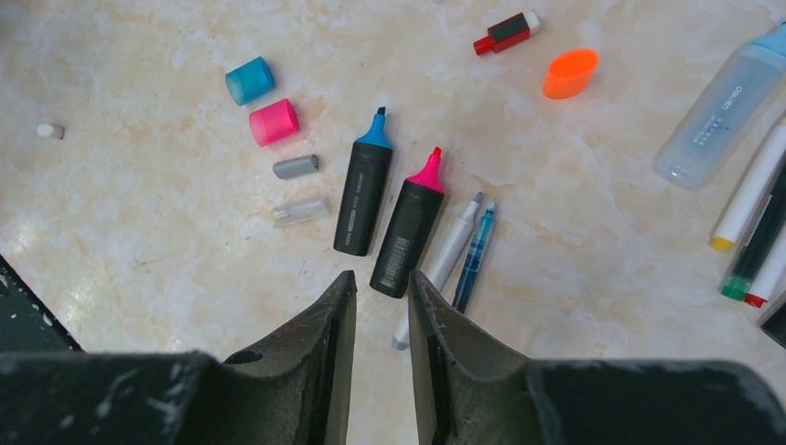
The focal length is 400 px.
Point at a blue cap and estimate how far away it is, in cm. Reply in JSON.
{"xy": [249, 79], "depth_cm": 29.0}
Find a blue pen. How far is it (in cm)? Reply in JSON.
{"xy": [470, 269], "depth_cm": 24.8}
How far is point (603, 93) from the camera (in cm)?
24.1
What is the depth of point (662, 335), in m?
0.23
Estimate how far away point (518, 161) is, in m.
0.25
